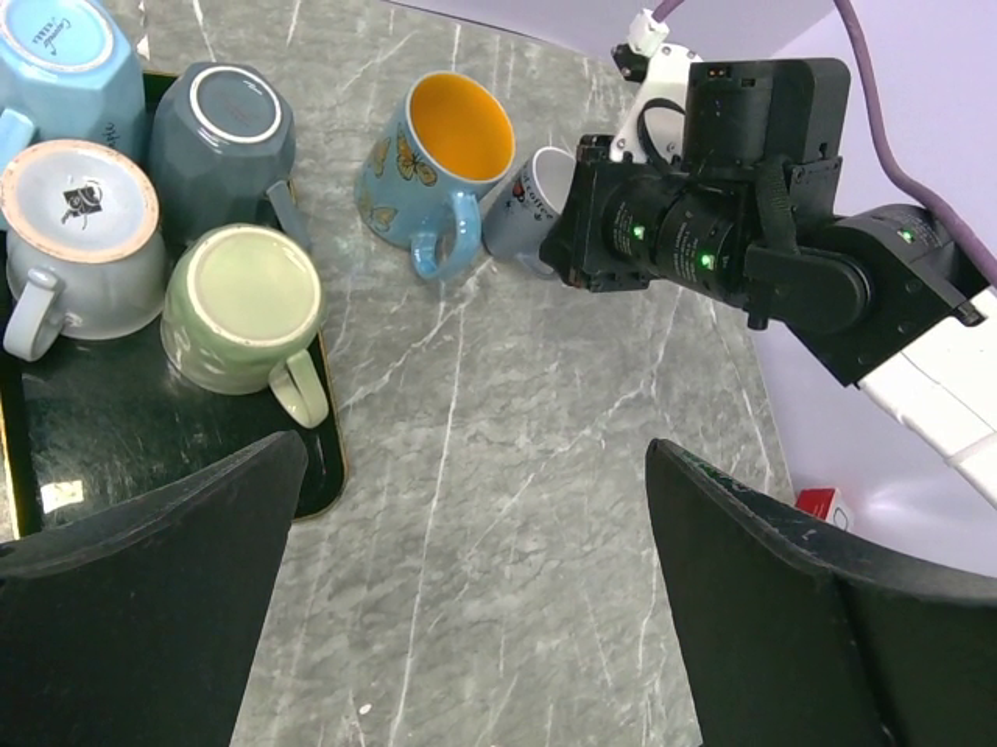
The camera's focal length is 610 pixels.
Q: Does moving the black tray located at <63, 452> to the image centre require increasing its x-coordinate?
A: Yes.
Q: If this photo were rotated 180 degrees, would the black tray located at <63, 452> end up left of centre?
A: No.
